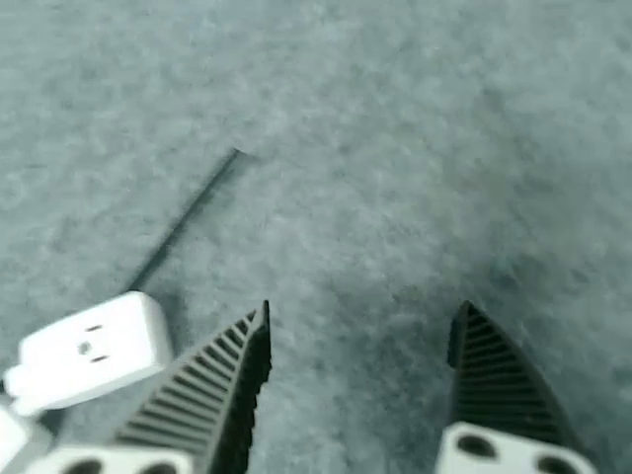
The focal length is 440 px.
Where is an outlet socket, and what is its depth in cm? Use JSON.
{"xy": [94, 350], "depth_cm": 16.4}
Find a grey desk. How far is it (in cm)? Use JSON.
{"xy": [415, 148], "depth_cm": 19.3}
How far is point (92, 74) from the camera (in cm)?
25.4
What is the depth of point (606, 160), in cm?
17.3
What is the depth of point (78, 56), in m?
0.263
